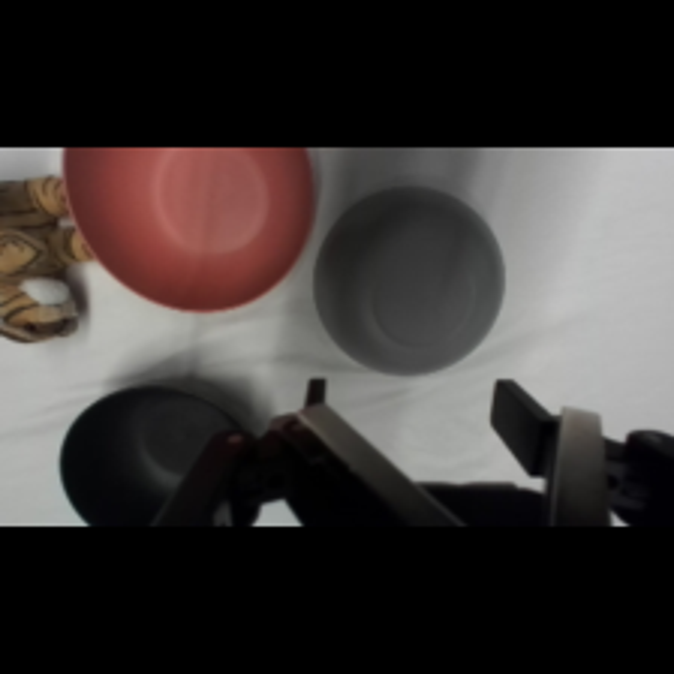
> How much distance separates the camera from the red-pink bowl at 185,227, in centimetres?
31.3 cm
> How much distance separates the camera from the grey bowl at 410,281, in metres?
0.276 m
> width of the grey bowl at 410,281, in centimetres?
15.1 cm
